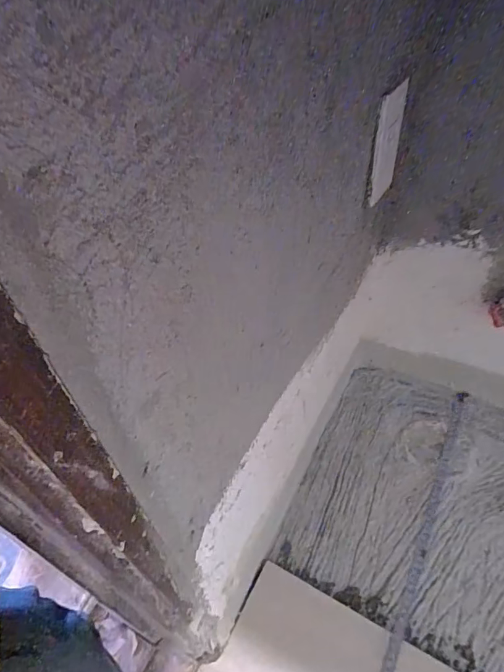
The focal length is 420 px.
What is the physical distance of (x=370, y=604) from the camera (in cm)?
54.8

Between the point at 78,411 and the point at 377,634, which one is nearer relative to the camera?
the point at 78,411

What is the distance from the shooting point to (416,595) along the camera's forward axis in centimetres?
55.2

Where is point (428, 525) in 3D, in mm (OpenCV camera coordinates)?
(257, 277, 611)

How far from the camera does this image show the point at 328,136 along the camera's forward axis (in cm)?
32.8

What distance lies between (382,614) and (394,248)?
0.50 meters

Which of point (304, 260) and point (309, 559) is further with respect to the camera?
point (309, 559)

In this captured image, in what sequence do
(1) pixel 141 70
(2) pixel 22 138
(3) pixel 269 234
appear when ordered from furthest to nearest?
(3) pixel 269 234 → (1) pixel 141 70 → (2) pixel 22 138

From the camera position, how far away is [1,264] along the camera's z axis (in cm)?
12.2

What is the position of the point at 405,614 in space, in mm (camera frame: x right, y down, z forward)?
(197, 358, 539)

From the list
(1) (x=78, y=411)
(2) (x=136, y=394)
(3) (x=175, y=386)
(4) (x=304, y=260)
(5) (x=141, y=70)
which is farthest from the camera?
(4) (x=304, y=260)

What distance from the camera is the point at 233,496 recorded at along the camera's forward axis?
397mm

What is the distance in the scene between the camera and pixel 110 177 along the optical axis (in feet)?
0.49

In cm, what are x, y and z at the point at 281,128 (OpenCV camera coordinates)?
(1.8, -12.6, 25.5)

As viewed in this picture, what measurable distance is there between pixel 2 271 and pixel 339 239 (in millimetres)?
382

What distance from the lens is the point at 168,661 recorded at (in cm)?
47.8

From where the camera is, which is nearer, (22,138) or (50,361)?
(22,138)

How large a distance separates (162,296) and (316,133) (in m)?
0.19

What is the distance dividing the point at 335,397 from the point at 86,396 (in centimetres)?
60.7

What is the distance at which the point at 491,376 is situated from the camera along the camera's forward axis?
72.0 cm

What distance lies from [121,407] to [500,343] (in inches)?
26.27

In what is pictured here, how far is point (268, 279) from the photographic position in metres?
0.31

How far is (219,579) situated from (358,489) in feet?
1.00
